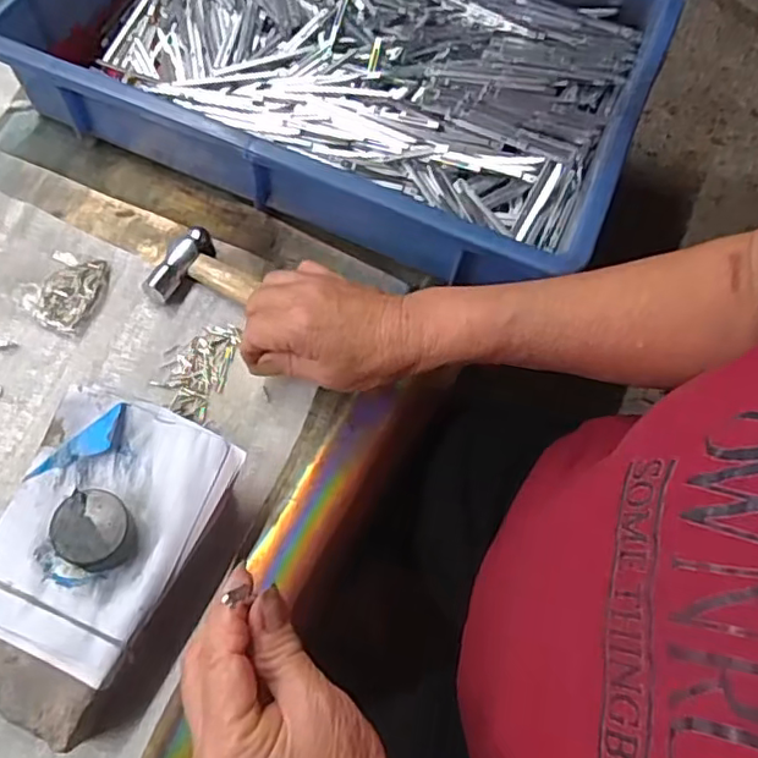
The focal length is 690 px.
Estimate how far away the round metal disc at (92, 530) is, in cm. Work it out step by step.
Edge pixels: (47, 532), (137, 531)
Actual size: about 4.6 cm
Size in pixels = sqrt((137 - 47)^2 + (532 - 531)^2) = 90 px
Distance = focal length * actual size / size in pixels = 690 * 4.6 / 90 = 35.3 cm
